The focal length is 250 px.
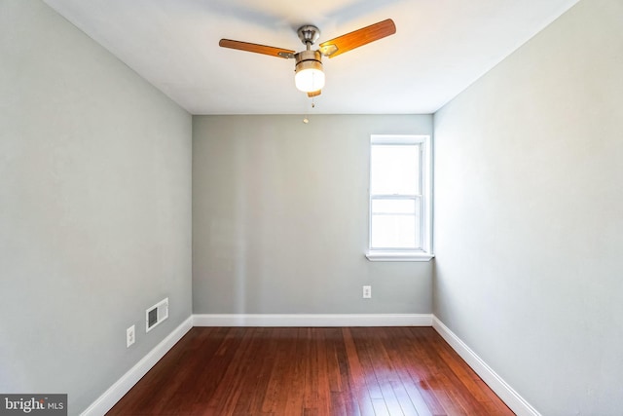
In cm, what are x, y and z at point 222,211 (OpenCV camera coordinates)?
(-100, 4, 285)

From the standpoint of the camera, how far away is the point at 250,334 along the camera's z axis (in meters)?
2.68

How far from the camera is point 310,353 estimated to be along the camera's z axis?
92.1 inches

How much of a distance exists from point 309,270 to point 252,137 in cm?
161

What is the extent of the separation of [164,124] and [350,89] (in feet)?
5.64

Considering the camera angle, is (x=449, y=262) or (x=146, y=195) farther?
(x=449, y=262)

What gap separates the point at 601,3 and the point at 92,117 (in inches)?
108

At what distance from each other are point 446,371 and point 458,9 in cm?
252

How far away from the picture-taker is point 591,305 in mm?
1225

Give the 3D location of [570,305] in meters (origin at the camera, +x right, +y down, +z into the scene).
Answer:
(1.35, 0.51, 1.33)

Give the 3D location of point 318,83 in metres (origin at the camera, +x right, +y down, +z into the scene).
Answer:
(0.04, -0.70, 1.43)

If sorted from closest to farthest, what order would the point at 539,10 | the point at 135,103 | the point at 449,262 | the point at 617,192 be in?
the point at 617,192 < the point at 539,10 < the point at 135,103 < the point at 449,262

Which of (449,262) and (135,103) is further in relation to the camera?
(449,262)

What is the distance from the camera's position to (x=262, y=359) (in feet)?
7.38

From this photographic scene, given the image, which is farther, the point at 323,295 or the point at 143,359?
the point at 323,295

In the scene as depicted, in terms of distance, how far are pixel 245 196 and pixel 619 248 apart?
273 centimetres

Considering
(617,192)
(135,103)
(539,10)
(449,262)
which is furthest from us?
(449,262)

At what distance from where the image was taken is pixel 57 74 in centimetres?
135

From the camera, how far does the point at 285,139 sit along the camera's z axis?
2.84 meters

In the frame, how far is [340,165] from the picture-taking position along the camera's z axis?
285cm

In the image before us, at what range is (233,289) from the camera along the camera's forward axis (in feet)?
9.34

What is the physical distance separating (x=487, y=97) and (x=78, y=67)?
2.73m

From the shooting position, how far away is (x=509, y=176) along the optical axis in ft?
5.68
